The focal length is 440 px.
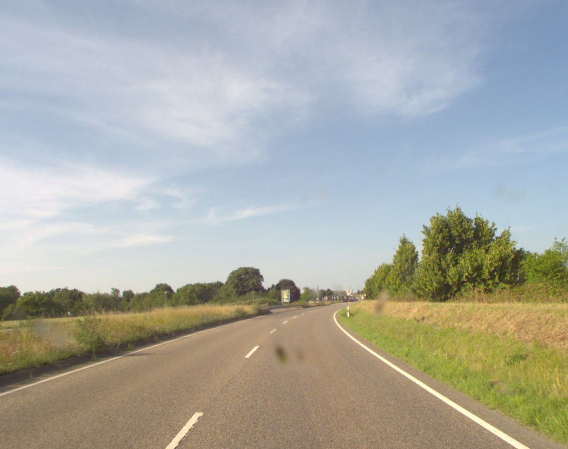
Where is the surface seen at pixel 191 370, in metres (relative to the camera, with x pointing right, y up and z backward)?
(-2.04, -3.18, -9.34)

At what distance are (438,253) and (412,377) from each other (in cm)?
1617

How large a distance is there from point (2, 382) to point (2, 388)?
19.4 inches

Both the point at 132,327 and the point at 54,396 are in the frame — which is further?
the point at 132,327

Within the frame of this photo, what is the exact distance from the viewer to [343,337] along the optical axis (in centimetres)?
1763

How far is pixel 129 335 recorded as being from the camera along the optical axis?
1512cm

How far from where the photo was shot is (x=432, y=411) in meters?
5.54

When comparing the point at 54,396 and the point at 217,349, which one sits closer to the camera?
the point at 54,396

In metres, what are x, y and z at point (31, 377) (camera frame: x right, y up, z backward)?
(-5.05, -3.01, -8.51)

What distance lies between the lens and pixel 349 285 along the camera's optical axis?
61.7m

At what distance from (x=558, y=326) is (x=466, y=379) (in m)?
2.59

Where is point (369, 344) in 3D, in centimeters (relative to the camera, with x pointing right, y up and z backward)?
(295, -411, -1474)

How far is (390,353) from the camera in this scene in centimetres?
1193

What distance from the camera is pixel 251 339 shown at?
17.1 meters

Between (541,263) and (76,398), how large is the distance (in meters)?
38.6

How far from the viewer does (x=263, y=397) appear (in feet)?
21.7

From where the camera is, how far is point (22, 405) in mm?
6291

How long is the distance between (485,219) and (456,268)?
4144 millimetres

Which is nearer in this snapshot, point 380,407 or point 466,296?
point 380,407

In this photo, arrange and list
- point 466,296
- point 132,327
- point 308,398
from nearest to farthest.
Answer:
1. point 308,398
2. point 132,327
3. point 466,296

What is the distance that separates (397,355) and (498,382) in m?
4.67

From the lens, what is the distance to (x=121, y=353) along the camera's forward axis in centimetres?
1282

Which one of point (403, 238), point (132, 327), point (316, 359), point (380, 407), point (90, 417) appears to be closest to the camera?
point (90, 417)
